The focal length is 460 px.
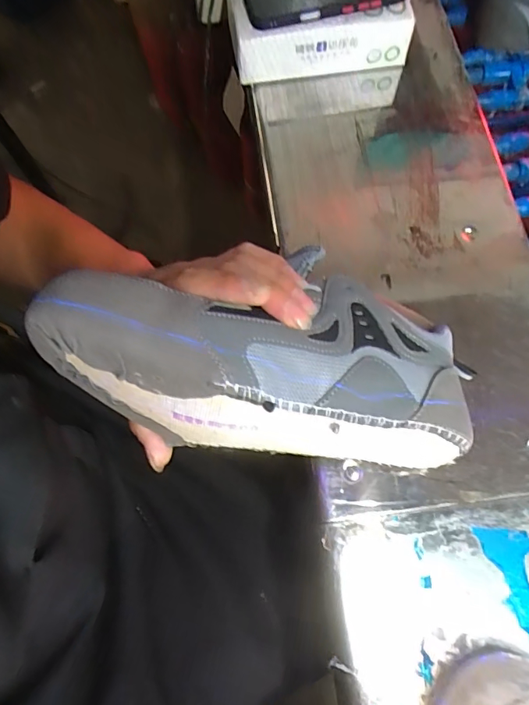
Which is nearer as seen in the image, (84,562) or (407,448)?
(407,448)

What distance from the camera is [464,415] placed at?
0.306 meters

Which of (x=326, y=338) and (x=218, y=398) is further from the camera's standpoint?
(x=326, y=338)

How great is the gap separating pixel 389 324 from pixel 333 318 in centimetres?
4.4

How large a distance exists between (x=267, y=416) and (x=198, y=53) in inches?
38.66

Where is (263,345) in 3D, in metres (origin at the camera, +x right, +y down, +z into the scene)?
(-0.001, -0.004, 0.254)

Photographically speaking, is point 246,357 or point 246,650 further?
point 246,650

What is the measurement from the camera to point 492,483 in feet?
1.170

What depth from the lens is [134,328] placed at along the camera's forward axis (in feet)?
0.743

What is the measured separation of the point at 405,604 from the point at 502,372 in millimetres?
199

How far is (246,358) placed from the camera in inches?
9.72

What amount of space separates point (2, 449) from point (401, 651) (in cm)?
29.5

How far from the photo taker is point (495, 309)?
1.315ft

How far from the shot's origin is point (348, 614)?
332 mm

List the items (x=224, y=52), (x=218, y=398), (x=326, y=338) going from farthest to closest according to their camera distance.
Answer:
(x=224, y=52)
(x=326, y=338)
(x=218, y=398)

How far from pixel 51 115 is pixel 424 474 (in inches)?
70.59

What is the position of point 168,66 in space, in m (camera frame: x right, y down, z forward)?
(-0.232, -0.693, 1.123)

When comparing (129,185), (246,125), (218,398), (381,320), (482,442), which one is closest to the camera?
(218,398)

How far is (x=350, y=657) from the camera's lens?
1.060ft

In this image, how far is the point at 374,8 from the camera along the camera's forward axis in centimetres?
44.8

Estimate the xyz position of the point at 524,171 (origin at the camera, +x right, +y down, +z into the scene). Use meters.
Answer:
(0.273, -0.190, 0.486)

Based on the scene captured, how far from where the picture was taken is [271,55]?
47.4 cm

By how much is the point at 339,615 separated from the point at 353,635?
0.59 inches
